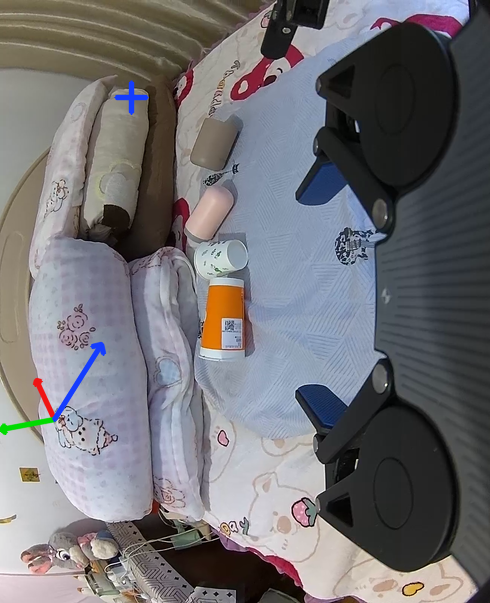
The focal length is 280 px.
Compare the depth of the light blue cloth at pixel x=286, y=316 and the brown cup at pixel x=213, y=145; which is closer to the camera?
light blue cloth

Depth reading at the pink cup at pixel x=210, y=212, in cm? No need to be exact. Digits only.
52

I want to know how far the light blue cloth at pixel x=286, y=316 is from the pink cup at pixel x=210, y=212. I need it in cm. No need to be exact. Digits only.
25

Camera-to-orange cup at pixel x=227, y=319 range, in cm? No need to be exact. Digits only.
45

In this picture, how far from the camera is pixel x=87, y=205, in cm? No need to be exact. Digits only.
62

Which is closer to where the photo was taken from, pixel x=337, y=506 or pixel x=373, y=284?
pixel x=337, y=506

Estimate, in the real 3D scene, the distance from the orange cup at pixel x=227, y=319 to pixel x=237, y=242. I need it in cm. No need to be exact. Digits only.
13

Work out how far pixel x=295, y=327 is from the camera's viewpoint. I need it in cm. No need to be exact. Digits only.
41

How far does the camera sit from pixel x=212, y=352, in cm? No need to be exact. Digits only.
45

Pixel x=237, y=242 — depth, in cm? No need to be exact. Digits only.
48

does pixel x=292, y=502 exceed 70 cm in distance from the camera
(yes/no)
no

